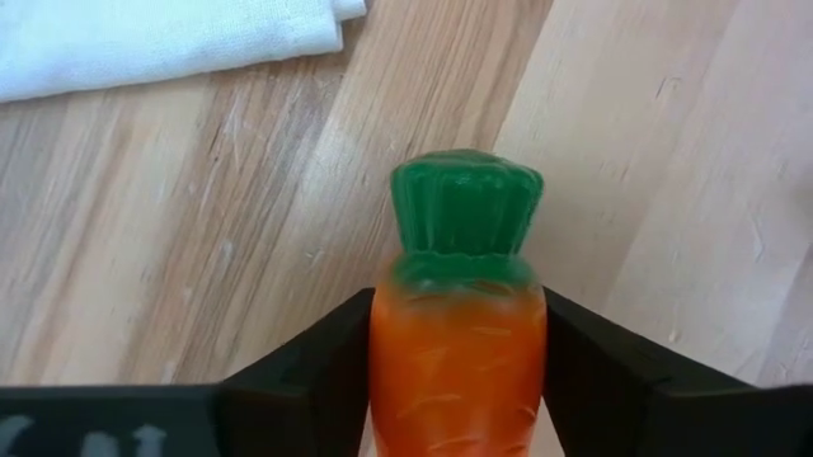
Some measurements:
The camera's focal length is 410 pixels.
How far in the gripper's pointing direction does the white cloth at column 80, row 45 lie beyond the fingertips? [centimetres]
2.0 centimetres
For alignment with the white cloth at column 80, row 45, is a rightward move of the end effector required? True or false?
false
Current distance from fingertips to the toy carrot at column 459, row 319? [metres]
0.028 metres
